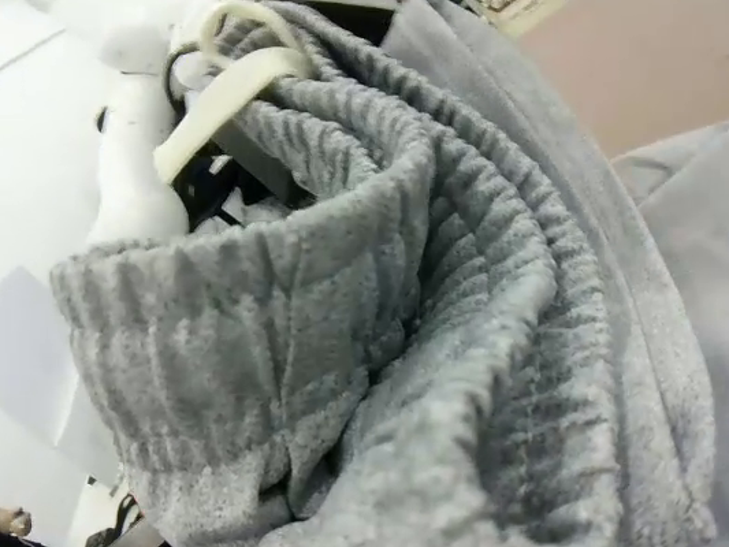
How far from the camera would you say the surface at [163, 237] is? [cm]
About 58.2cm
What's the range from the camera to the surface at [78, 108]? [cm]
About 311.4cm
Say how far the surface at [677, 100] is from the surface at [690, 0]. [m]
About 0.171m
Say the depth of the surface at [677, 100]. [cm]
About 33.1cm
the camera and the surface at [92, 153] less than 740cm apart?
Yes
